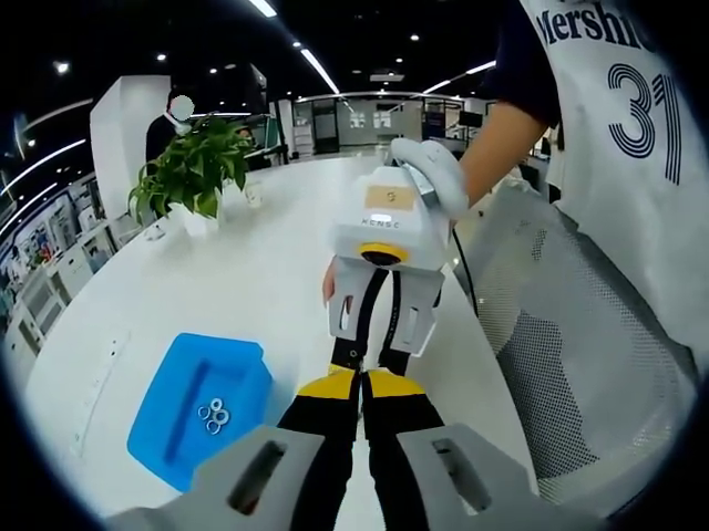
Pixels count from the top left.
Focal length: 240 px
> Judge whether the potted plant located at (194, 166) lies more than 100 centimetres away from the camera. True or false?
false
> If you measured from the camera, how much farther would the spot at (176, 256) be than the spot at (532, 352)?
27.3 centimetres
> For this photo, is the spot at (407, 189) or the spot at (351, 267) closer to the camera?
the spot at (407, 189)
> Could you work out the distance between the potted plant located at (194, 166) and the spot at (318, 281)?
40.8 centimetres
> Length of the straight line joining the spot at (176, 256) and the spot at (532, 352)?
76.2 centimetres
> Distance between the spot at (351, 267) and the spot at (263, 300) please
21.8 centimetres
